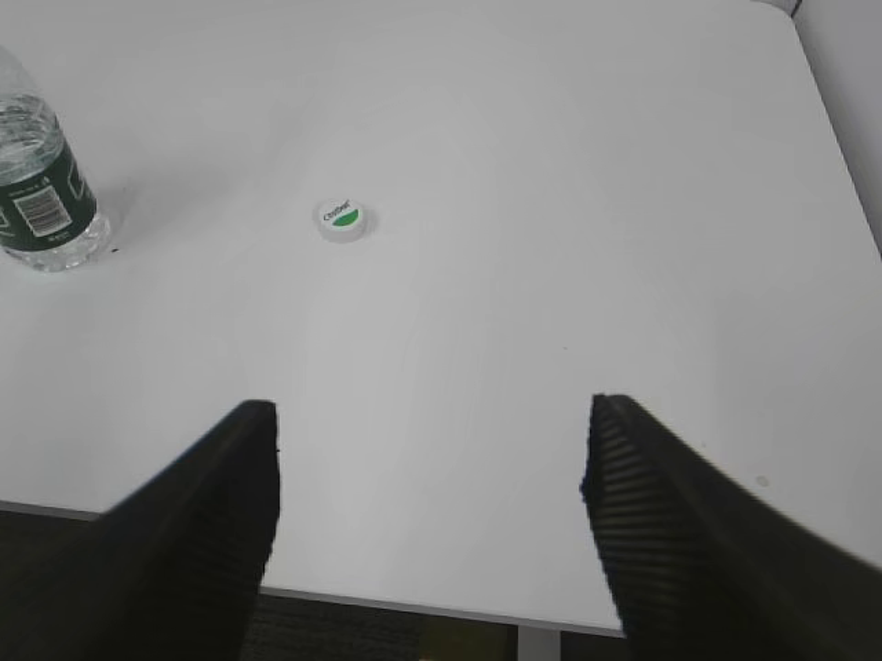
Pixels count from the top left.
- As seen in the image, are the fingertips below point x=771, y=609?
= No
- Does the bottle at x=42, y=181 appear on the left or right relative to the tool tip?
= left
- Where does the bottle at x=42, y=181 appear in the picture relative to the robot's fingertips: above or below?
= Above
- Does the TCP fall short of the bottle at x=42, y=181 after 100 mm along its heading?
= Yes
